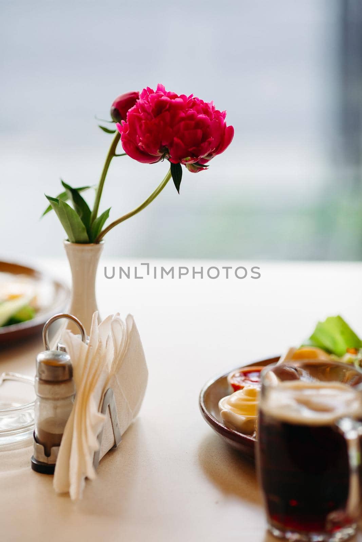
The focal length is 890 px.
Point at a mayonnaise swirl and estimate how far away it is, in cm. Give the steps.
Position in the image: (241, 409)
Opposite edges: (235, 429), (248, 384)
Span in pixels = sqrt((248 - 235)^2 + (429 - 384)^2) = 47 px
Real span ≈ 3.3 cm
Distance = focal length * real span / span in pixels = 890 * 3.3 / 47 = 62.5 cm
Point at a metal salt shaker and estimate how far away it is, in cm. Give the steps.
Position in the image: (52, 400)
Opposite edges: (43, 473), (62, 314)
Span in pixels = sqrt((62 - 43)^2 + (473 - 314)^2) = 160 px
Real span ≈ 10.6 cm
Distance = focal length * real span / span in pixels = 890 * 10.6 / 160 = 59.0 cm
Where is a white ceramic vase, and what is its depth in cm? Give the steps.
Position in the image: (82, 282)
Opposite edges: (78, 333), (83, 244)
Span in pixels = sqrt((83 - 78)^2 + (333 - 244)^2) = 89 px
Real span ≈ 6.9 cm
Distance = focal length * real span / span in pixels = 890 * 6.9 / 89 = 69.0 cm
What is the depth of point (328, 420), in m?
0.491
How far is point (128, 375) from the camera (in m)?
0.635
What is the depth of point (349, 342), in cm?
77.9
